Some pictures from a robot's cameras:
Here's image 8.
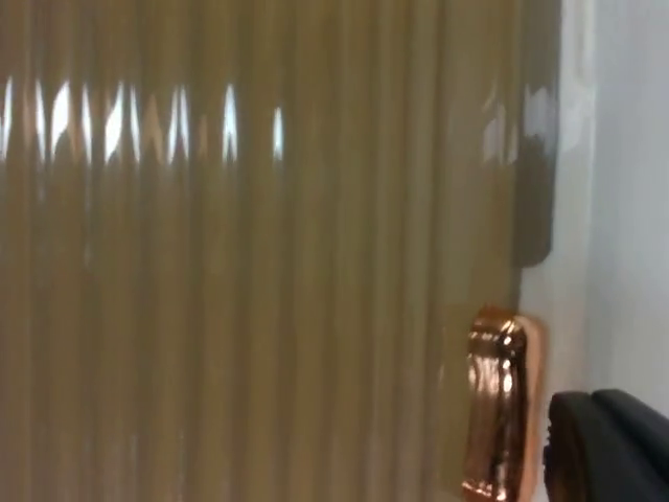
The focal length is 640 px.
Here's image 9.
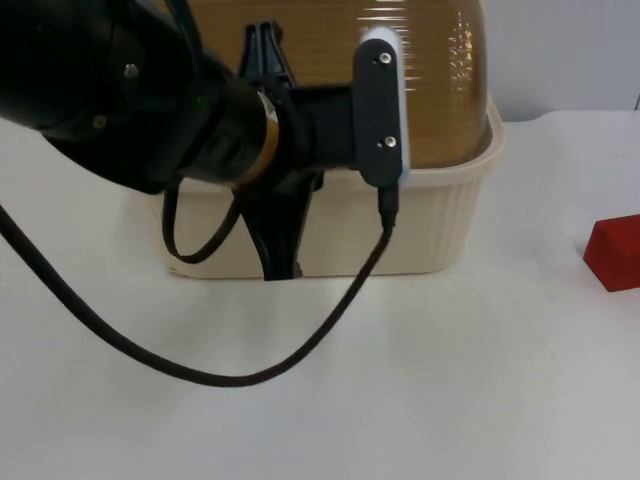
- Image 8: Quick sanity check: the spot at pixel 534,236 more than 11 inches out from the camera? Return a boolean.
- False
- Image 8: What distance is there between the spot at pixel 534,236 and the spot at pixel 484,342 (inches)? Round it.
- 1 inch
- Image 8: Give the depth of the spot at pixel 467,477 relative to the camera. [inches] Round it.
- 6 inches
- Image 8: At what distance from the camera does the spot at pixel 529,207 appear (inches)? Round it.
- 6 inches
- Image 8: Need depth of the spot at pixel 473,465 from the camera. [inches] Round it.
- 6 inches
